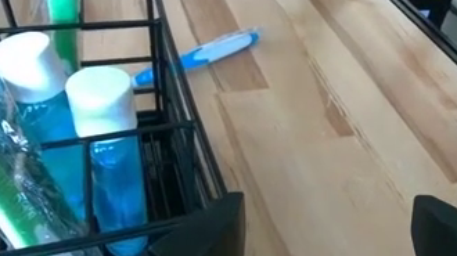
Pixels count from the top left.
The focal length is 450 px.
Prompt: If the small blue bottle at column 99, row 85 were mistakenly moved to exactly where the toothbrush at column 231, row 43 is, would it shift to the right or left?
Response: Right

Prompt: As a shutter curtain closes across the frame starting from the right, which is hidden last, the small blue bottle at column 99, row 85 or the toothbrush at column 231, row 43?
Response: The small blue bottle

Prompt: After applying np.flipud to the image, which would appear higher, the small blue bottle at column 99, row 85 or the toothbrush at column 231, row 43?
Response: The small blue bottle

